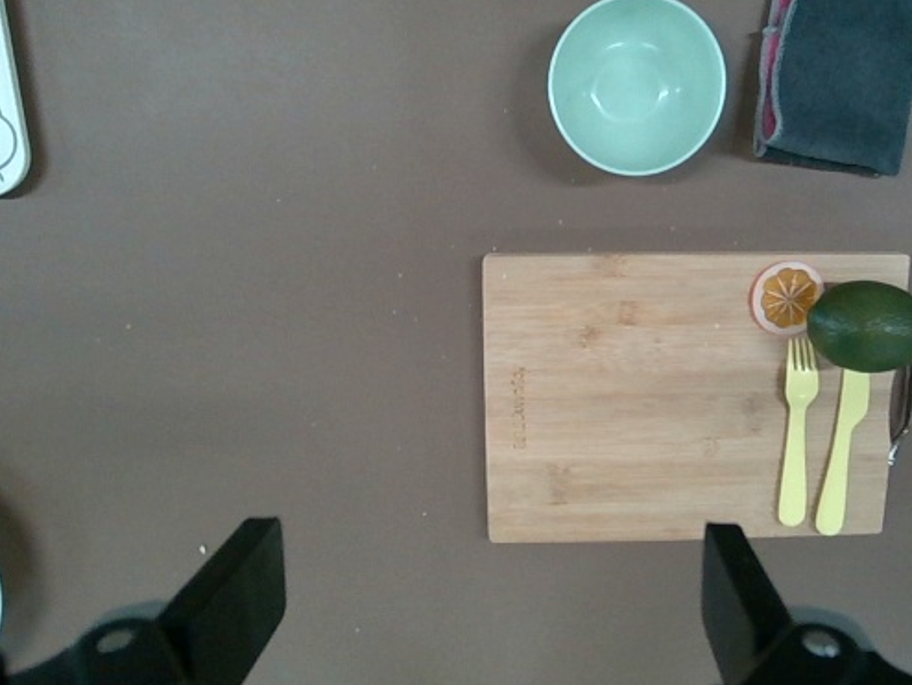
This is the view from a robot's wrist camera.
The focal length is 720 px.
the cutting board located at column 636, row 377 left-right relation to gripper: Right.
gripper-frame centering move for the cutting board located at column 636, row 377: 0.084 meters right, then 0.062 meters down.
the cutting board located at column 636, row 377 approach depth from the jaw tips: 0.392 meters.
